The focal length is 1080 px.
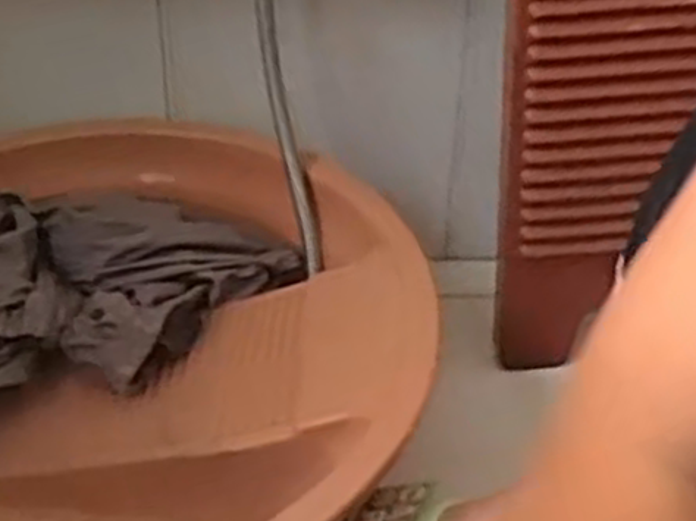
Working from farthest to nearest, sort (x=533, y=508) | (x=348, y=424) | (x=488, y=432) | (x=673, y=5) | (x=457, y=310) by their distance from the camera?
(x=457, y=310)
(x=488, y=432)
(x=673, y=5)
(x=348, y=424)
(x=533, y=508)

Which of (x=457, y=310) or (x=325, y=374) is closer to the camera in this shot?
(x=325, y=374)

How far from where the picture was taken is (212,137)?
90.9cm

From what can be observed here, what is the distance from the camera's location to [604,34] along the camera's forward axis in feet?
2.504

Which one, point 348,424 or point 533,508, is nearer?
point 533,508

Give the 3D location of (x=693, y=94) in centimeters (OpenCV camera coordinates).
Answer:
(24.3, -11.8, 78.7)

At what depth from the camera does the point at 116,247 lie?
79.5 cm

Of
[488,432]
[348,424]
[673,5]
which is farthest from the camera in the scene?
[488,432]

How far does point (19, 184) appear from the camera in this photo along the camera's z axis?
0.896 m

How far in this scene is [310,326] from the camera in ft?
2.466

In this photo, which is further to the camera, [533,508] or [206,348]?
[206,348]

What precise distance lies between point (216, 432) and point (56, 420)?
115mm

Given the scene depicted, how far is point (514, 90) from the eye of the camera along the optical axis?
2.580 feet

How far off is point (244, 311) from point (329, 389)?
0.131 metres

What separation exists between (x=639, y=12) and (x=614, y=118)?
77 millimetres

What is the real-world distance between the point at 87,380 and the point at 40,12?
32.3 cm

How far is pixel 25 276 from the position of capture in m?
0.786

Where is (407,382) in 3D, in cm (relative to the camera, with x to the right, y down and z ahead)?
(3.5, 7.4, 67.0)

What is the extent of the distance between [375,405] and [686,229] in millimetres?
388

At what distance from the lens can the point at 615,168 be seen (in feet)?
2.662

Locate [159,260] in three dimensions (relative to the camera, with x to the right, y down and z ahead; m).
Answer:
(-0.142, 0.000, 0.804)

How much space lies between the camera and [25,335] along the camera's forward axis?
755 mm

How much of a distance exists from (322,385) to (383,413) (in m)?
0.059
